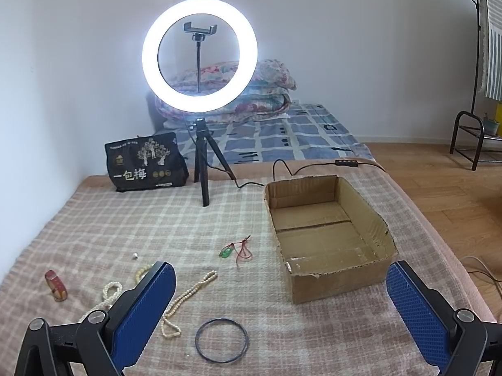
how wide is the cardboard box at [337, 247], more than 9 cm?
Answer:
Yes
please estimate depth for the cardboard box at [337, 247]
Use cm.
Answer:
About 42.1 cm
